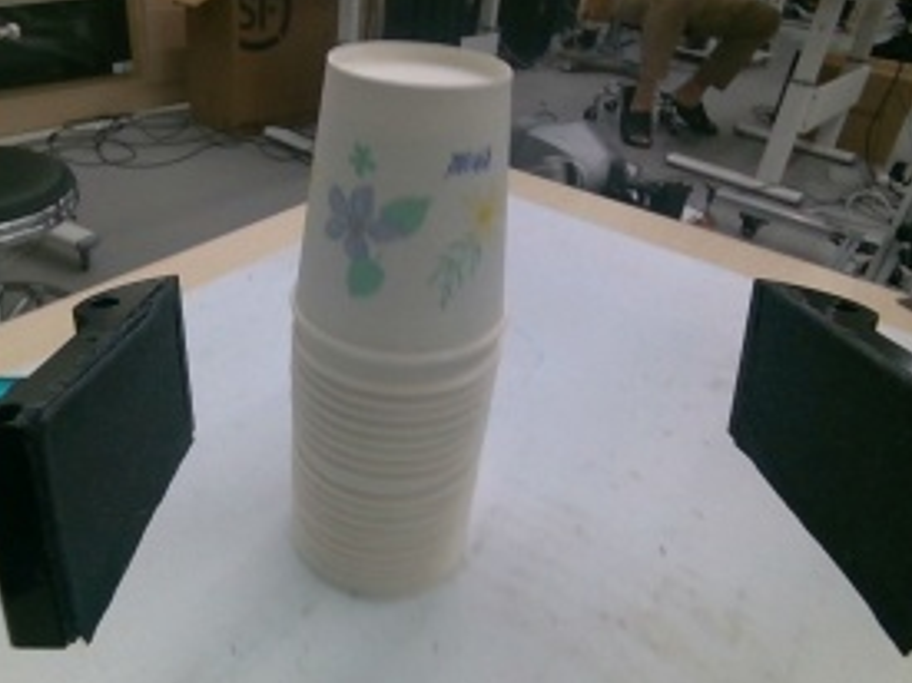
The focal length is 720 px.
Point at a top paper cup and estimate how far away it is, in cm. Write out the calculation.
Pixel: (399, 286)
Edge pixels: (310, 192), (505, 200)
Size in pixels = sqrt((505 - 310)**2 + (200 - 192)**2) = 195 px
True size ~ 5.7 cm
Distance = focal length * true size / size in pixels = 720 * 5.7 / 195 = 21.0 cm
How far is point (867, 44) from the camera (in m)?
2.711
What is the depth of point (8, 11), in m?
2.132
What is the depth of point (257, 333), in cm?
41.5
